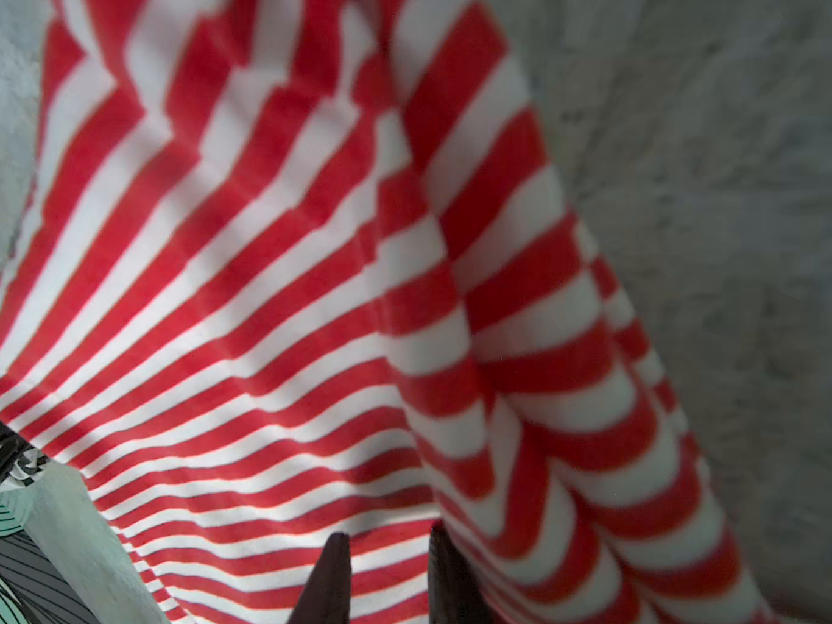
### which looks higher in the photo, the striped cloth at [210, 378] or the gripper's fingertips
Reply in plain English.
The striped cloth at [210, 378] is higher in the photo.

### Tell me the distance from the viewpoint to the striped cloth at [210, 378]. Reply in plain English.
Roughly 0.101 m from the viewpoint.

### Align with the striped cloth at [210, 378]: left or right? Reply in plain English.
Left, that's it.

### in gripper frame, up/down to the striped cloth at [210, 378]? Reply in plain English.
Looks like 0.032 m up.

